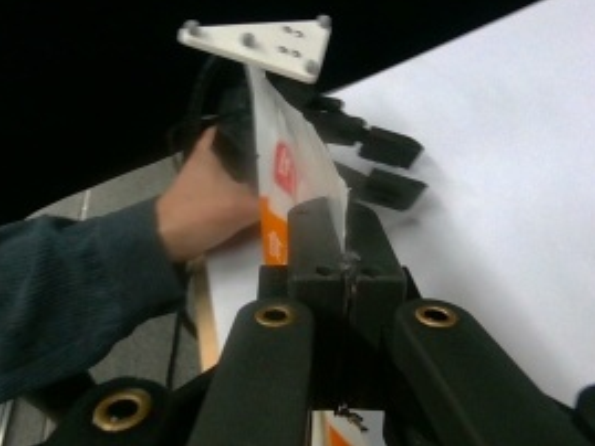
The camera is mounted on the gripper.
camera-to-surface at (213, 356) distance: 319 mm
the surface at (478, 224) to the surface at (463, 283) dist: 47 mm
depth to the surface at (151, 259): 331 mm
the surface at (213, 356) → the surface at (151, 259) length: 79 mm
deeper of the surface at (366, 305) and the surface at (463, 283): the surface at (463, 283)
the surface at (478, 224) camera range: 315 mm
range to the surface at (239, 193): 316 mm
